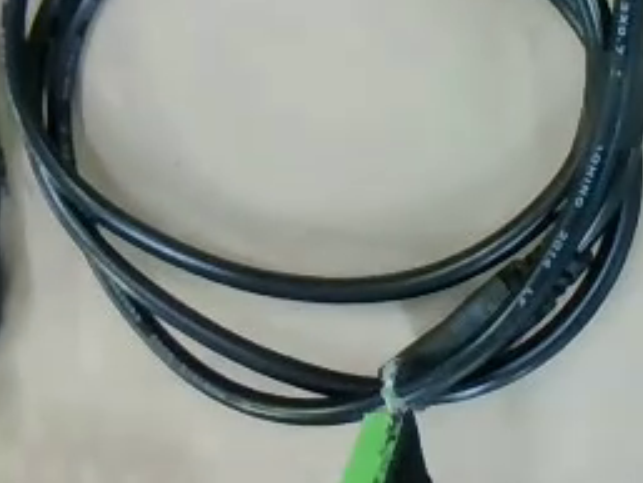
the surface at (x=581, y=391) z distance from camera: 0.227 metres
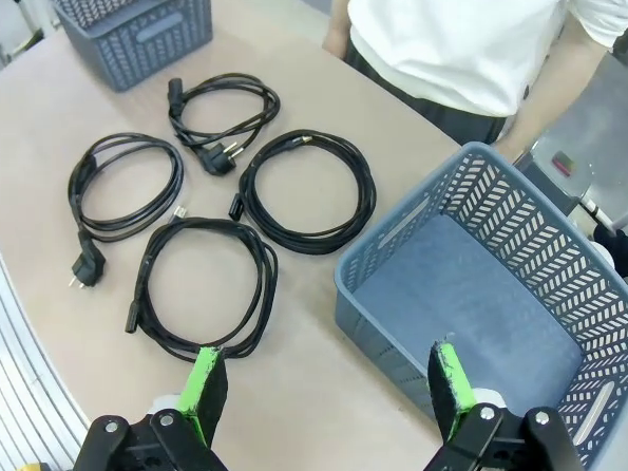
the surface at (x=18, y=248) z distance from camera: 0.415 metres
